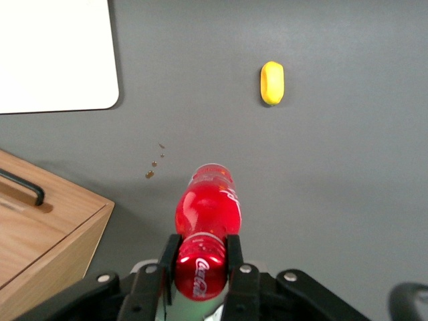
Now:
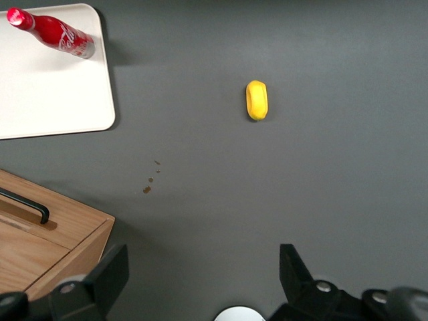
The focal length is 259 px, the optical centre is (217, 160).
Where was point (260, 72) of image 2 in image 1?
[277, 53]
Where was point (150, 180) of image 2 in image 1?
[154, 164]
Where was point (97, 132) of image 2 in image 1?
[99, 111]
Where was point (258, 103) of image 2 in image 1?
[274, 86]
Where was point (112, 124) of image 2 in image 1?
[115, 102]
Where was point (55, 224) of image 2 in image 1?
[51, 206]
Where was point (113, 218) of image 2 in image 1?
[112, 203]
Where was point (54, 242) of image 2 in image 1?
[49, 225]
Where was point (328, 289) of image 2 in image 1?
on the gripper
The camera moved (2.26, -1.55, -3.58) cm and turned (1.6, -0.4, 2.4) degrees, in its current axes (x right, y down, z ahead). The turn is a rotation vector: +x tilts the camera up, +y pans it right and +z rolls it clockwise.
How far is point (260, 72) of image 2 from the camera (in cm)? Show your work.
Same point in image 1: (277, 53)
Lens distortion: small
Without the rotation = (277, 53) rotated by (-1.6, 0.4, -2.4) degrees = (274, 59)
Parallax in x = 274 - 260 = 14 px
Pixels from centre = 274 - 217 = 57 px
Depth = (focal length × move right - pixels from centre × move ahead) / parallax = (259 × 2.26 - 57 × (-3.58)) / 14 = (585.34 - (-204.06)) / 14 = 789.4 / 14 = 56.4 cm
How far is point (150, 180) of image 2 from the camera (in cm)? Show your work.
Same point in image 1: (154, 164)
Lens distortion: small
Without the rotation = (154, 164) rotated by (-1.6, 0.4, -2.4) degrees = (156, 174)
Parallax in x = 156 - 150 = 6 px, too small to triangulate
Estimated depth ≈ 61.8 cm
